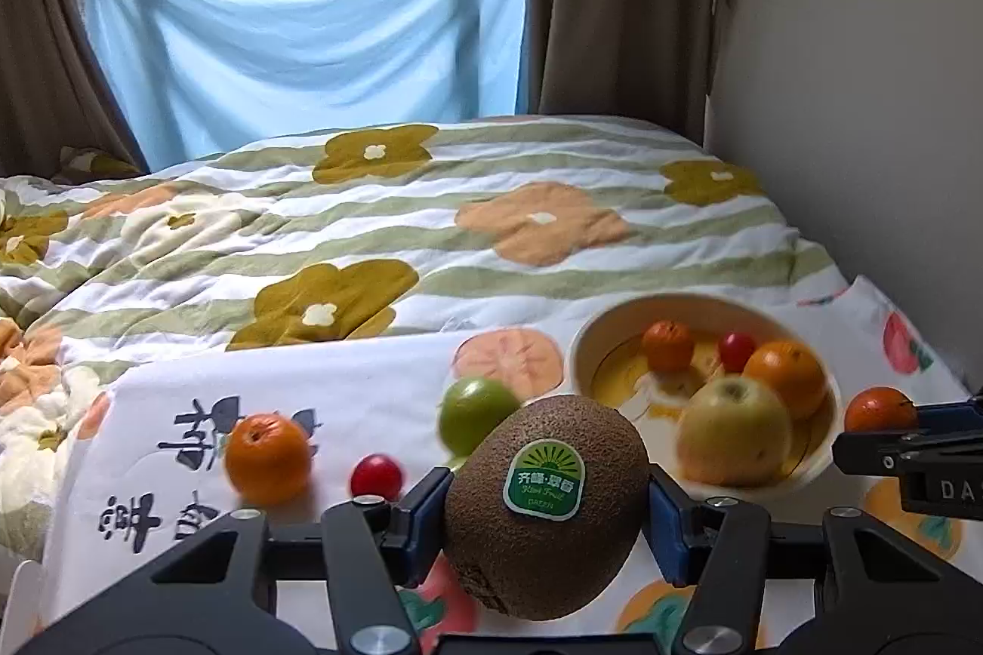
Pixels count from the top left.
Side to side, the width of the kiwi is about 0.044 metres.
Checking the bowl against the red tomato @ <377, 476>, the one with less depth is the red tomato.
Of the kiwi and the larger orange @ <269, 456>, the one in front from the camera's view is the kiwi.
